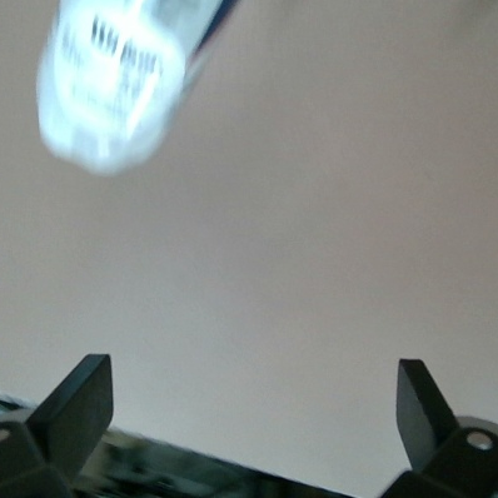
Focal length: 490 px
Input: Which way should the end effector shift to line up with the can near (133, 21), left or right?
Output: left
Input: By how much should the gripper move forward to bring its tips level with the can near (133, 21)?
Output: 5.4 centimeters
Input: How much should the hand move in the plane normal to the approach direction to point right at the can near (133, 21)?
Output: left by 5.5 centimeters / up by 13.5 centimeters
